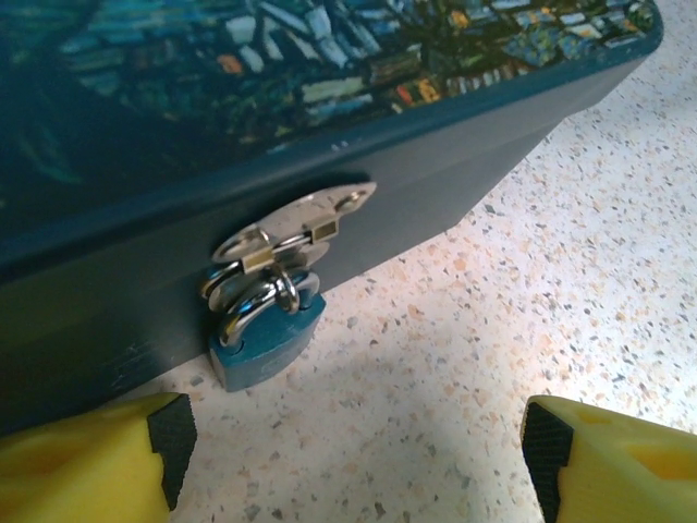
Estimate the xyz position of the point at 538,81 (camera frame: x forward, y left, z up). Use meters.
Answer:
(0.064, -0.029, 0.028)

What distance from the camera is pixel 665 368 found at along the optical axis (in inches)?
5.55

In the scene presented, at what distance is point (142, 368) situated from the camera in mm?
87

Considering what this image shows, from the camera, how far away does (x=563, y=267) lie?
0.482 ft

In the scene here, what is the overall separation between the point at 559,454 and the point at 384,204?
56mm

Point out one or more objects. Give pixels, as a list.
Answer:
- box [436,175]

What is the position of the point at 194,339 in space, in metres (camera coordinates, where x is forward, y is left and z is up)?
(0.088, 0.032, -0.016)

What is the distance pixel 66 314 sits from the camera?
0.05 m

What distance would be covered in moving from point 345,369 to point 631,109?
19.0 centimetres

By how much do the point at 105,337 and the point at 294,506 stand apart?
0.06 m

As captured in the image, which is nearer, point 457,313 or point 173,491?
point 173,491

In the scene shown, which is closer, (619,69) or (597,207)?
(619,69)

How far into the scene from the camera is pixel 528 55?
0.07 meters

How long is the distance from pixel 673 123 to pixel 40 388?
26.5 cm

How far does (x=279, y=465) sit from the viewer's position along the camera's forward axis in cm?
9.8

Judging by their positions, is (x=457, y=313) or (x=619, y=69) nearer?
(x=619, y=69)

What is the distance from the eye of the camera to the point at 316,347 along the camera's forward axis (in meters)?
0.11

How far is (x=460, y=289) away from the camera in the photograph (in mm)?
132
